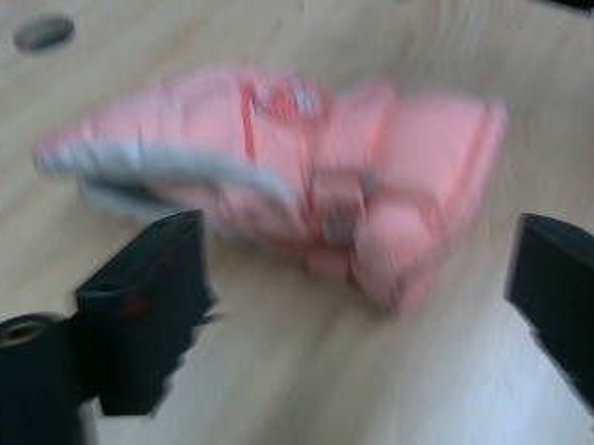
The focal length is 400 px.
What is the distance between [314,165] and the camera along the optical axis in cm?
16.7

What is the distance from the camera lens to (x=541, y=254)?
0.267 feet

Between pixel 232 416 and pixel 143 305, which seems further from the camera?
pixel 232 416

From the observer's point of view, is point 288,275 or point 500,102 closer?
point 288,275

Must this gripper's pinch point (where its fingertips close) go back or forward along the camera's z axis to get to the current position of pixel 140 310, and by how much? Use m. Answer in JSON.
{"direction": "back", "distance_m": 0.044}

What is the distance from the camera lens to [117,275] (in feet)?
0.231

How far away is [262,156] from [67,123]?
0.672 feet

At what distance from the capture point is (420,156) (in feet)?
0.512

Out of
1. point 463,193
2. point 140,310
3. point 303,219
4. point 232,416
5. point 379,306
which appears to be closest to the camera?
point 140,310

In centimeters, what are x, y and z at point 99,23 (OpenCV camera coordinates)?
(-17.1, -17.3, 35.8)

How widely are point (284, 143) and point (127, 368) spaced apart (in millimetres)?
122

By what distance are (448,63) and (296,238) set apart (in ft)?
0.714

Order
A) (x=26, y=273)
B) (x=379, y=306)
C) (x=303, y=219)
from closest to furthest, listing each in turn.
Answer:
(x=303, y=219)
(x=379, y=306)
(x=26, y=273)

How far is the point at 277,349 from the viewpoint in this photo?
21.2 centimetres

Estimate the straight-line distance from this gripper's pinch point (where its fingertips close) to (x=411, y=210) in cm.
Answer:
5.0

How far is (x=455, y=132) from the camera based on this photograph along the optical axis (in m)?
0.157

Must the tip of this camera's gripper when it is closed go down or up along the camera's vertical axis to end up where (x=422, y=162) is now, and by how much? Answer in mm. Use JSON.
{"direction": "up", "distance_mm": 31}

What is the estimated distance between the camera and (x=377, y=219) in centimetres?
15.5

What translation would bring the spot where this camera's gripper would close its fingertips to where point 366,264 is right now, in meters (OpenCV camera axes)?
(0.012, 0.010, 0.052)

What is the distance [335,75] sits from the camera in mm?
310

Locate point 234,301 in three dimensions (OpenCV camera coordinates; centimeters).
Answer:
(-3.4, 4.4, 22.6)

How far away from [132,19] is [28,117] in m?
0.125

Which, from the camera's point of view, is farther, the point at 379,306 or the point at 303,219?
the point at 379,306

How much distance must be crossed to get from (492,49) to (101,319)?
0.349 m

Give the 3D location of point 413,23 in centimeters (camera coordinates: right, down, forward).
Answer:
(9.9, -16.9, 33.5)

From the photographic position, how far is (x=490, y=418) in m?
0.188

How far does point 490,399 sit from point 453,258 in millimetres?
76
